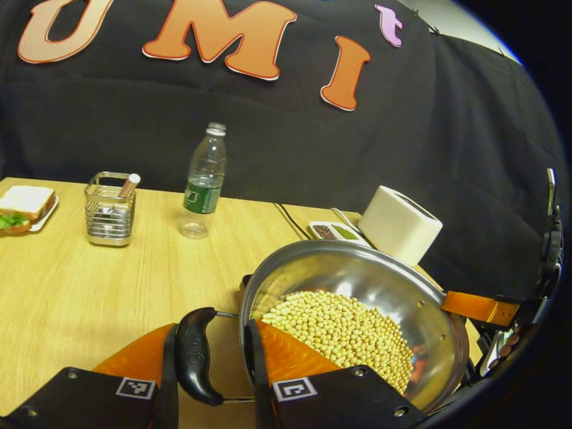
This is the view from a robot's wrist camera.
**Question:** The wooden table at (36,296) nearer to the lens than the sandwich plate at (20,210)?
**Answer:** yes

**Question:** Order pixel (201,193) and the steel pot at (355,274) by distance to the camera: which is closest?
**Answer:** the steel pot at (355,274)

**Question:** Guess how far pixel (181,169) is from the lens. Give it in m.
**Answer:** about 0.612 m

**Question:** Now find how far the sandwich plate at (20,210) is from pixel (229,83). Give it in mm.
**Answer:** about 587 mm

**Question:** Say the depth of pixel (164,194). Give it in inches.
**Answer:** about 21.0 in

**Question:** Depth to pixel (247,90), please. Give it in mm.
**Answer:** about 557 mm

